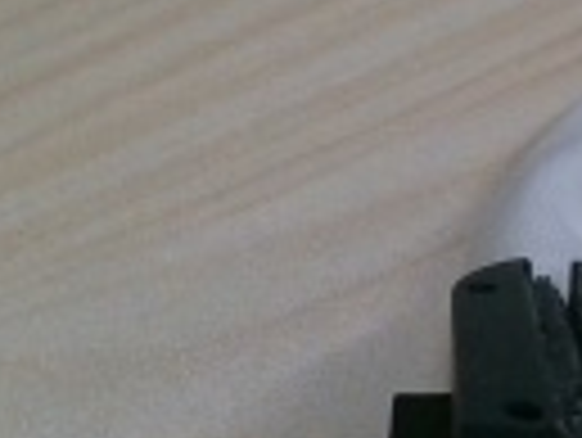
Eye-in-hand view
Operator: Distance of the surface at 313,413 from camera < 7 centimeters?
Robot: no
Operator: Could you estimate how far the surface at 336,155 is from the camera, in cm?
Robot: 13.9 centimeters
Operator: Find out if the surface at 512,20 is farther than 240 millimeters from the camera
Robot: no
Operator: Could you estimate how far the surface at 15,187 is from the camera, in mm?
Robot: 137 millimeters
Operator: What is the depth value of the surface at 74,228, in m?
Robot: 0.133 meters
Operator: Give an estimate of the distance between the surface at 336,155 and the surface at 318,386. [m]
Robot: 0.035 meters
